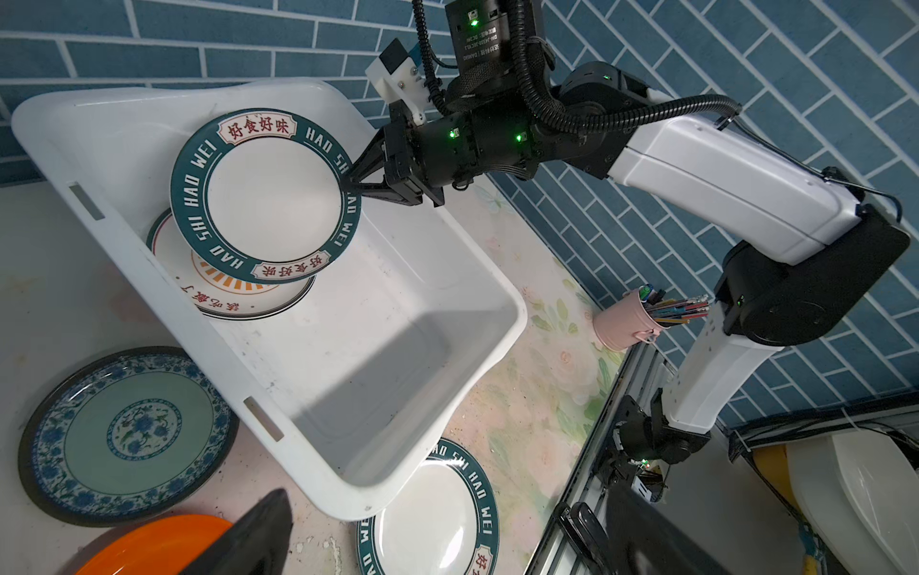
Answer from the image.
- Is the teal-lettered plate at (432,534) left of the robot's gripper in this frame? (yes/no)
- Yes.
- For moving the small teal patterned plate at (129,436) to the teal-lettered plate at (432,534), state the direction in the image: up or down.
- Down.
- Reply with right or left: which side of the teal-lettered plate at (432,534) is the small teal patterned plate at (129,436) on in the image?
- Left.
